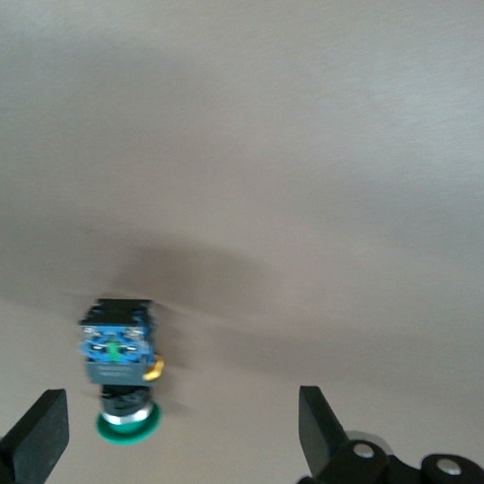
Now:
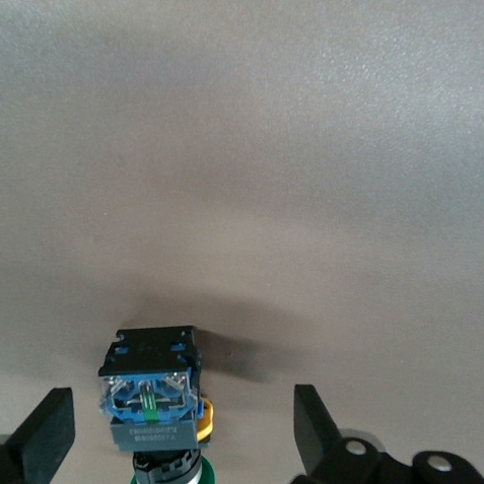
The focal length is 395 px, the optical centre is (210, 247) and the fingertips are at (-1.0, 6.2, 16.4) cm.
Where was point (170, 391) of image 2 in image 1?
[129, 340]
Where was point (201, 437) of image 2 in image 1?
[150, 378]
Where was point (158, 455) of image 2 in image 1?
[118, 388]
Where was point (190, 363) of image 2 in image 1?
[145, 323]
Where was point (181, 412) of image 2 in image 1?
[135, 356]
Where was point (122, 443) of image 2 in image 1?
[92, 377]
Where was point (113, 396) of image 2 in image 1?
[87, 341]
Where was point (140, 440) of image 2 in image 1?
[105, 375]
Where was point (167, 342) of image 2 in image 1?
[131, 308]
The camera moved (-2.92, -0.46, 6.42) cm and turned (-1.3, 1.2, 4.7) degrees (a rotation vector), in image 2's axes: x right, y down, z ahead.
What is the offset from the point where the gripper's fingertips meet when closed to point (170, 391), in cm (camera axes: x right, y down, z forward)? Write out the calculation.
Same point in image 1: (129, 340)
Lens distortion: small
With the camera's turn undone = (129, 340) rotated by (1.3, -1.2, -4.7) degrees = (128, 338)
Shift in y = 338 − 391 = -53 px
Pixels from centre = 338 − 247 = 91 px
Depth = (focal length × move down − pixels from centre × move ahead) / shift = (395 × (-0.46) − 91 × 6.42) / (-53) = (-181.7 − 584.22) / (-53) = -765.92 / (-53) = 14.5 cm
Right of the camera = (x − centre x) × depth / focal length = (170 − 210) × 14.5 / 395 = -1.5 cm
Down from the camera = (y − centre y) × depth / focal length = (391 − 247) × 14.5 / 395 = 5.3 cm
From the fingertips = (right, down, depth) − fingertips = (-1.5, 5.3, 14.5) − (-1.0, 6.2, 16.4) = (-0.5, -0.9, -1.9) cm
Would closing now pinch that exact spot? maybe
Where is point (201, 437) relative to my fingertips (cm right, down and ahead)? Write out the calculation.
Same point in image 1: (150, 378)
Lens distortion: small
With the camera's turn undone = (150, 378) rotated by (1.3, -1.2, -4.7) degrees = (153, 373)
Shift in y = 373 − 437 = -64 px
Pixels from centre = 373 − 247 = 126 px
Depth = (focal length × move down − pixels from centre × move ahead) / shift = (395 × (-0.46) − 126 × 6.42) / (-64) = (-181.7 − 808.92) / (-64) = -990.62 / (-64) = 15.5 cm
Right of the camera = (x − centre x) × depth / focal length = (201 − 210) × 15.5 / 395 = -0.4 cm
Down from the camera = (y − centre y) × depth / focal length = (437 − 247) × 15.5 / 395 = 7.5 cm
From the fingertips = (right, down, depth) − fingertips = (-0.4, 7.5, 15.5) − (-1.0, 6.2, 16.4) = (0.6, 1.3, -0.9) cm
Would closing now pinch that exact spot? maybe
